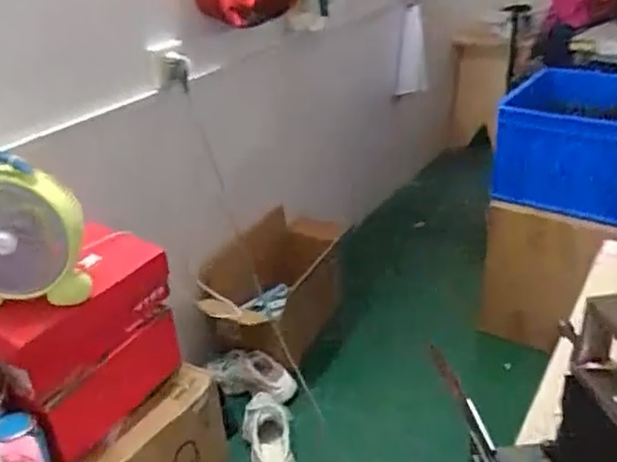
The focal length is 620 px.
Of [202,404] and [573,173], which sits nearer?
[202,404]

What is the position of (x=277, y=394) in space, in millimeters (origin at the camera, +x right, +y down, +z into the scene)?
(-77, 402, 1512)

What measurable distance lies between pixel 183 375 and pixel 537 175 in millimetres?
879

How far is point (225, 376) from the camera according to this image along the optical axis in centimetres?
155.9

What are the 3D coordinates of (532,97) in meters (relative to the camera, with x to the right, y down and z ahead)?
(0.537, -0.320, 1.499)

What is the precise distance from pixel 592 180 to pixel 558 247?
16.6 cm

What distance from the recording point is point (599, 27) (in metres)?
1.624

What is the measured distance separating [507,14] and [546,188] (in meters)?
1.242

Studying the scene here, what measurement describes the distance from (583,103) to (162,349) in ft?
3.742

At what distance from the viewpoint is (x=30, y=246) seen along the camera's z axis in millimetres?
975

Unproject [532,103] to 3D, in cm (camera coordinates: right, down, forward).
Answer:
(54.6, -31.2, 152.4)

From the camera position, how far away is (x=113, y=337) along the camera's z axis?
3.735 ft

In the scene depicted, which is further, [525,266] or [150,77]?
[525,266]

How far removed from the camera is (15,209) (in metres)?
0.954

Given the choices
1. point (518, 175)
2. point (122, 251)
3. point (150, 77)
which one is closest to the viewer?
point (122, 251)

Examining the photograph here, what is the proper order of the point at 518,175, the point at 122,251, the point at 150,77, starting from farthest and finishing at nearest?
the point at 518,175 → the point at 150,77 → the point at 122,251

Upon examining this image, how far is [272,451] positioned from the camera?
1.343 meters

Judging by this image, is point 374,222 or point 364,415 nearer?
point 364,415

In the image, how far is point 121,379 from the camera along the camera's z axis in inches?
45.35

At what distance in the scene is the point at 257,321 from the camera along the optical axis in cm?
152.3

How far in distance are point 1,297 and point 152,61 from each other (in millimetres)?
583

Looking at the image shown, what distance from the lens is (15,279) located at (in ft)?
3.270

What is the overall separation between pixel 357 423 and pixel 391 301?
31.6 cm
